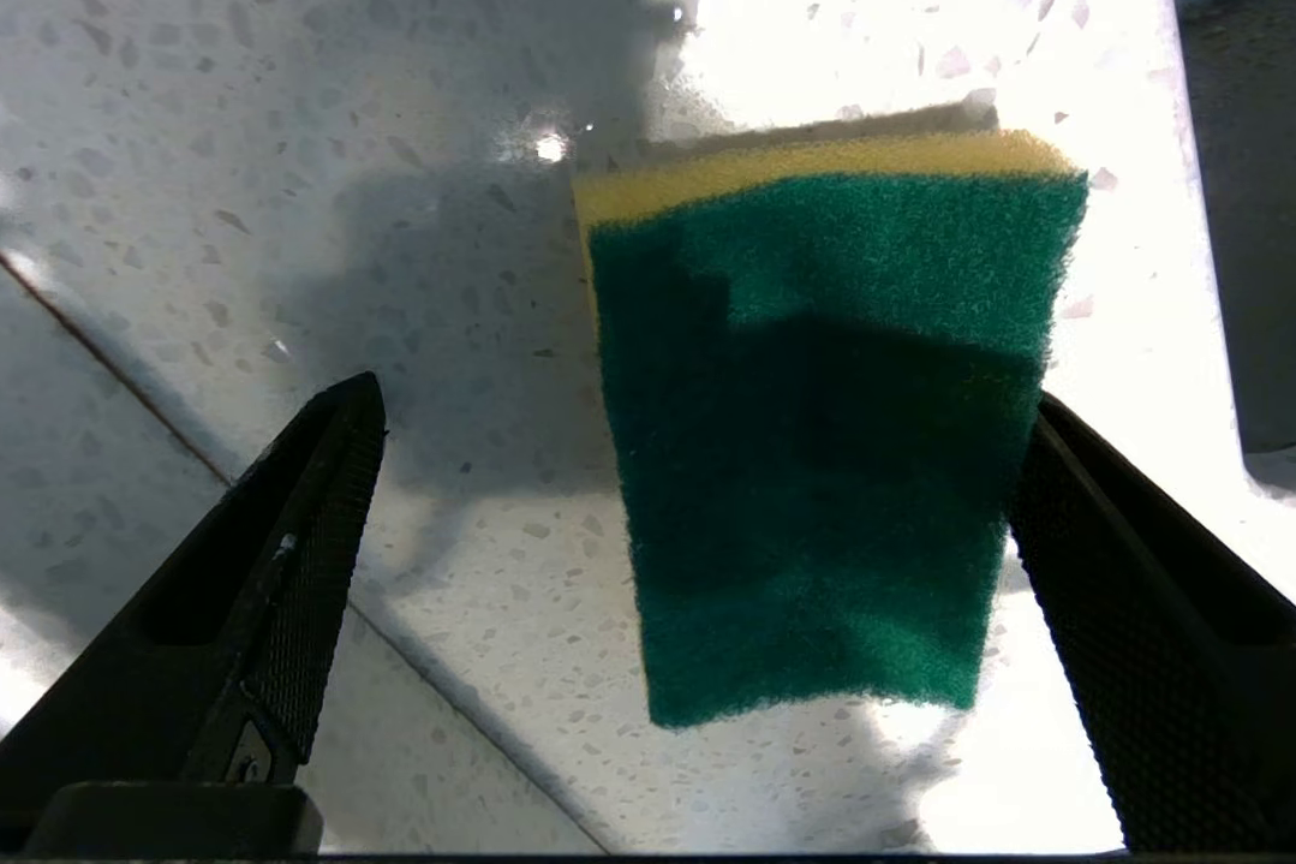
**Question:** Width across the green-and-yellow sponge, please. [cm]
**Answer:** 5.7

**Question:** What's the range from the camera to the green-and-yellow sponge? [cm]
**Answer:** 11.2

